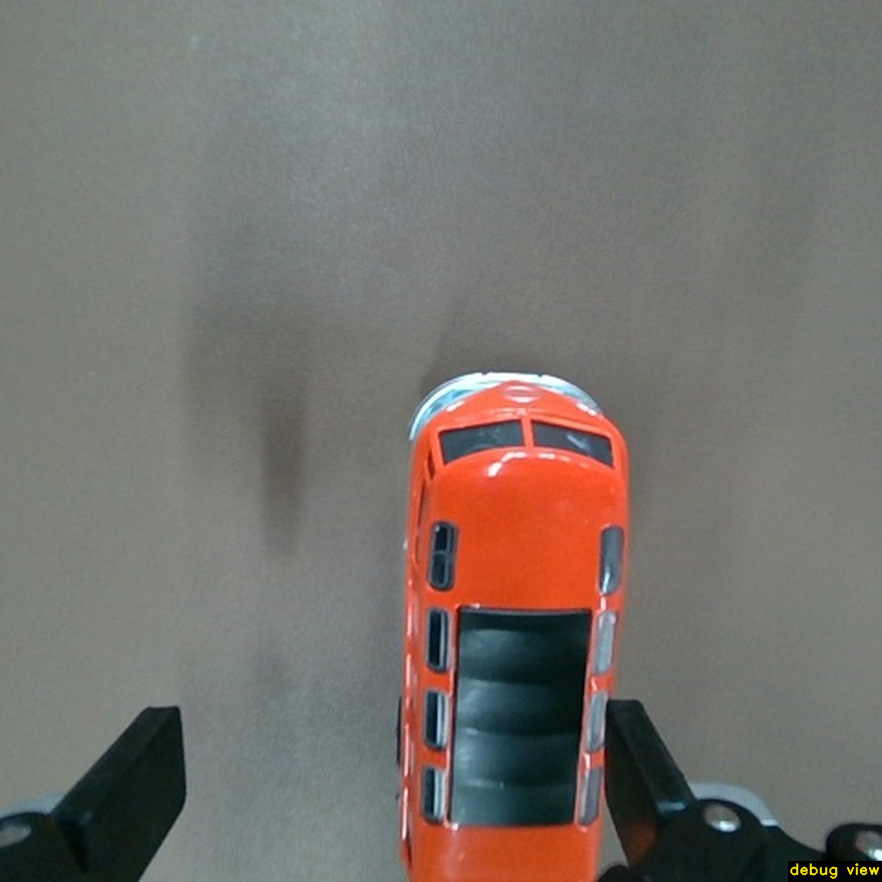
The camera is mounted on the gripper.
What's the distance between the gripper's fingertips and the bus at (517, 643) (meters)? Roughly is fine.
About 0.04 meters from the bus at (517, 643).
